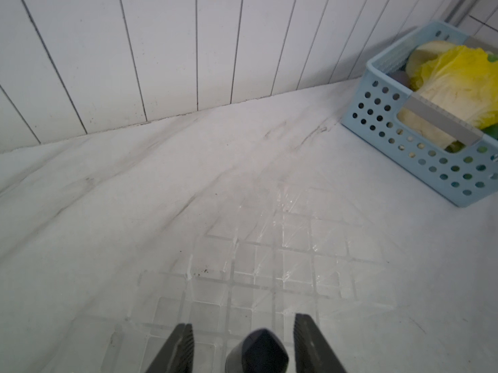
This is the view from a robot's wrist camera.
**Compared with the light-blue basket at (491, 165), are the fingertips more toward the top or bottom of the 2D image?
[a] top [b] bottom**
[b] bottom

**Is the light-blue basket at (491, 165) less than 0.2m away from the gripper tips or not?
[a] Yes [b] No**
[b] No

